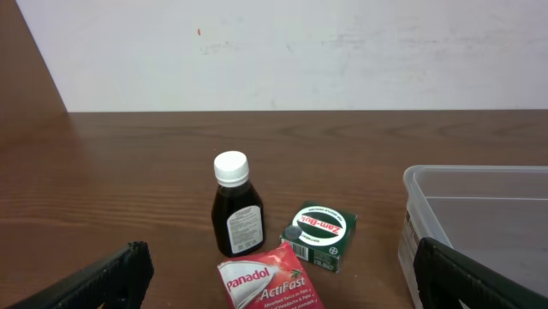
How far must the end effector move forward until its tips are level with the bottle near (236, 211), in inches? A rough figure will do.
5 in.
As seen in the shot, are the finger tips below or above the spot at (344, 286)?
Above.
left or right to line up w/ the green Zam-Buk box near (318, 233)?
Right.
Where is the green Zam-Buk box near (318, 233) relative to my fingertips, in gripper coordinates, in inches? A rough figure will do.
2 in right, 5 in down, 6 in forward.
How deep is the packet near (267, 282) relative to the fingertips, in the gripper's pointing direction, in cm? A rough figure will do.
9 cm.
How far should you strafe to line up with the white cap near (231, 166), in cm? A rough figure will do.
4 cm left.
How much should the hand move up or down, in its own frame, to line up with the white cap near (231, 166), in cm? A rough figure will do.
4 cm down.
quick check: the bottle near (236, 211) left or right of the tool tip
Left.
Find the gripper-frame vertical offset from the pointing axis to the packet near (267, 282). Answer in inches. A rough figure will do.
5 in down.
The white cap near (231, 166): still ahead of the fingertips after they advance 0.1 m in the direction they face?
Yep.
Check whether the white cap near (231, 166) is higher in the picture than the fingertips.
Yep.
